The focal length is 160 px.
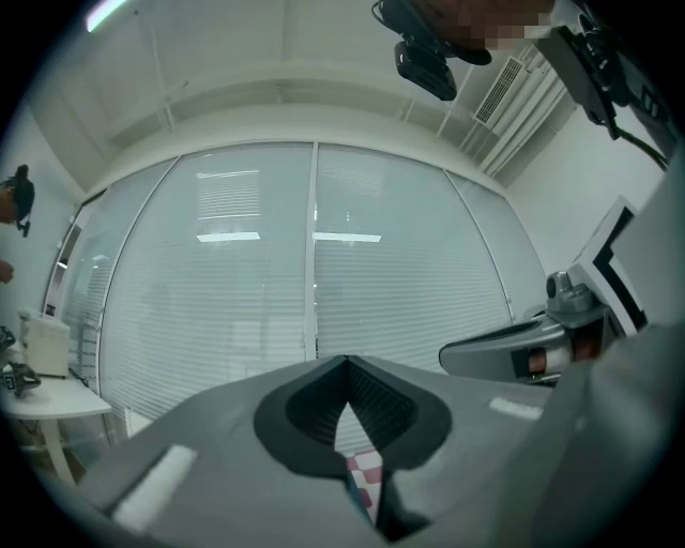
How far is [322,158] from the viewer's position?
837 mm

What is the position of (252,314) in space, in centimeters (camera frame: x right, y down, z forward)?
(-29.3, 12.4, 46.2)

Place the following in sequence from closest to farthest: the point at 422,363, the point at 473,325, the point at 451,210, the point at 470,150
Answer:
the point at 422,363, the point at 473,325, the point at 451,210, the point at 470,150

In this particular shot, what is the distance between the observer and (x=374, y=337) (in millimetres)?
507

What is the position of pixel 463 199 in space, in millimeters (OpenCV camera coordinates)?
(862, -546, 952)

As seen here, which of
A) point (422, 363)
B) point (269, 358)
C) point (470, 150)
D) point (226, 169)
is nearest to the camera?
point (269, 358)

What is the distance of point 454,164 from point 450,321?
159.8 centimetres

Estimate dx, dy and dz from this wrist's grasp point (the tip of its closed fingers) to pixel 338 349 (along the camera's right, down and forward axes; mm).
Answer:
(-27, 179, 366)

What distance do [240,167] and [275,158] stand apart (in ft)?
0.680

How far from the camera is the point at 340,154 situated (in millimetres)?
885

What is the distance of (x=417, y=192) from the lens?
33.75 inches

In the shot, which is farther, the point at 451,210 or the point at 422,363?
the point at 451,210

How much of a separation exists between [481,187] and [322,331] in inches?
72.86

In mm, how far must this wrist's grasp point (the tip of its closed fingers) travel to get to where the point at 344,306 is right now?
425

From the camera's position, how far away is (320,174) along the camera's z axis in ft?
2.523

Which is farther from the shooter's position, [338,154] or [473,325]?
[338,154]

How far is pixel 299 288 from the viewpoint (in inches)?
20.63

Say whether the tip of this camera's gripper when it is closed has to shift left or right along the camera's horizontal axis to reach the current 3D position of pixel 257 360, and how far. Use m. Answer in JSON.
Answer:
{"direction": "left", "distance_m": 0.268}

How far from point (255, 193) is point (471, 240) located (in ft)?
3.863

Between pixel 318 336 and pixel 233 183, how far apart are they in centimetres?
82.9

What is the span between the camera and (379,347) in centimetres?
49.8

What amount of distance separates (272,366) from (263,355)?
1.61 inches

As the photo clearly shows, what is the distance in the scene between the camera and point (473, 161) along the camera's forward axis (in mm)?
1477

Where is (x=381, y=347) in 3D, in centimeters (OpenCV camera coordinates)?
(12.1, 24.0, 49.9)

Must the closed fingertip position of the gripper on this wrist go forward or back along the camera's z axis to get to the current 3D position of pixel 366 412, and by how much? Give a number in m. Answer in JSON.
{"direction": "back", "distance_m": 0.032}

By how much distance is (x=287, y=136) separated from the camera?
2.947 feet

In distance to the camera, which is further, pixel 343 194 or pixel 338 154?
pixel 338 154
